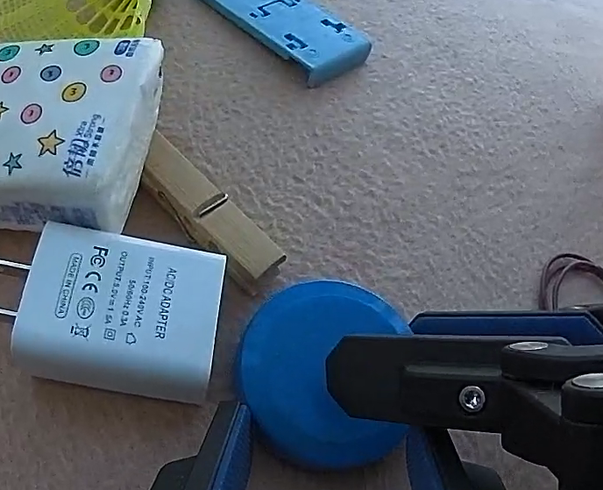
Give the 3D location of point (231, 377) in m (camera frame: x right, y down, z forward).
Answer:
(-0.018, 0.034, 0.136)

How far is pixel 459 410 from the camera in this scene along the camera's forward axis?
3.47 inches

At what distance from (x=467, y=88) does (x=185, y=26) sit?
12.4 cm

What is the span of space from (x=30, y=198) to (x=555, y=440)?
0.121 metres

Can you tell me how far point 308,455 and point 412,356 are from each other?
0.039 meters

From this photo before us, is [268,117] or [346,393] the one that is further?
[268,117]

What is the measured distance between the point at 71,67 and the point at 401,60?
0.144 m

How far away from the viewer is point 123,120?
12.4 centimetres

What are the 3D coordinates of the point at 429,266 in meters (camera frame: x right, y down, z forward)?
(0.041, 0.007, 0.171)

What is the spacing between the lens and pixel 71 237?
0.120m

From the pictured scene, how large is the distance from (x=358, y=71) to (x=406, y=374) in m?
0.148

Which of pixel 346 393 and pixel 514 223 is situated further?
pixel 514 223

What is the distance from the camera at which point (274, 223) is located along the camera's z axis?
164mm

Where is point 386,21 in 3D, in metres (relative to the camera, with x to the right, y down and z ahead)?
(0.039, -0.106, 0.237)

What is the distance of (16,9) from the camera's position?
155 mm

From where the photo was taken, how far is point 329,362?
0.119 m

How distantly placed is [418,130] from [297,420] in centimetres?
12.6

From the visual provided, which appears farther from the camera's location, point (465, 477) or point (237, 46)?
point (237, 46)

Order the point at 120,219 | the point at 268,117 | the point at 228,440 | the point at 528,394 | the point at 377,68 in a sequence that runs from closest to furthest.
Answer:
the point at 528,394, the point at 228,440, the point at 120,219, the point at 268,117, the point at 377,68

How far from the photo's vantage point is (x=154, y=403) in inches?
5.06

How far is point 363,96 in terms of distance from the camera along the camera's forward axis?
204 mm

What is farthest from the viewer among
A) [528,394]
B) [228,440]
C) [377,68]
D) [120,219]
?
[377,68]

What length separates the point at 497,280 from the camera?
175 mm
